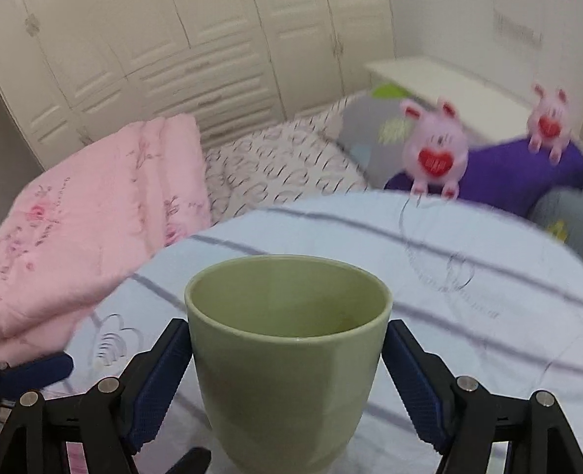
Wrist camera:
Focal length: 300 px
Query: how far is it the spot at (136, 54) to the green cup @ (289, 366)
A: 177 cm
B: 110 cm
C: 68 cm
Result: A
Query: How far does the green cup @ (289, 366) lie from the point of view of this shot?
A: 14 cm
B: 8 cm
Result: B
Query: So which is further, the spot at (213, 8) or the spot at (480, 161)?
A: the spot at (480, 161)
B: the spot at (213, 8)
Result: B
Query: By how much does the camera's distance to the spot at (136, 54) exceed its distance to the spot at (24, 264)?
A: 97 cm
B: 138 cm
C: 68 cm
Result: C
